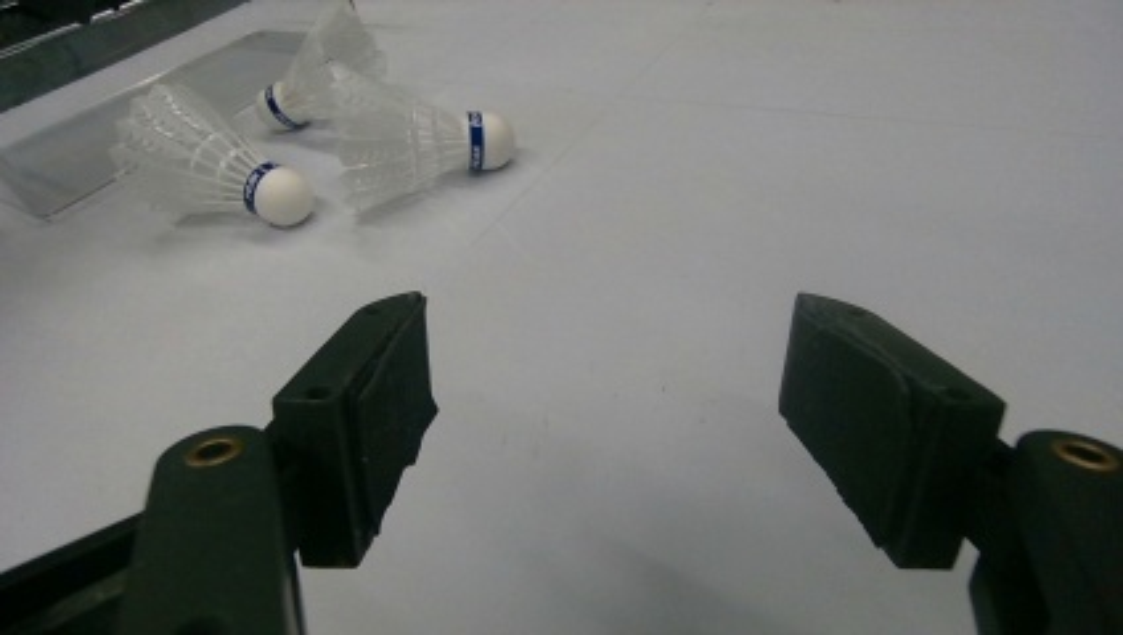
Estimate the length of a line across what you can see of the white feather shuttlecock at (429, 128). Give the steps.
True size ≈ 7.2 cm
Opposite edges: (336, 147), (497, 115)
Apparent size = √((497 − 336)² + (147 − 115)²) = 164 px
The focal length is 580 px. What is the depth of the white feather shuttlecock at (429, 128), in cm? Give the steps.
Depth = focal length × true size / apparent size = 580 × 7.2 / 164 = 25.5 cm
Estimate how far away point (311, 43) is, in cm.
29.8
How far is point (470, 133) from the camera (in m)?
0.255
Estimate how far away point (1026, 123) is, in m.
0.239
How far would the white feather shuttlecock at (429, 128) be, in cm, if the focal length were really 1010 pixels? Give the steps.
Depth = focal length × true size / apparent size = 1010 × 7.2 / 164 = 44.3 cm
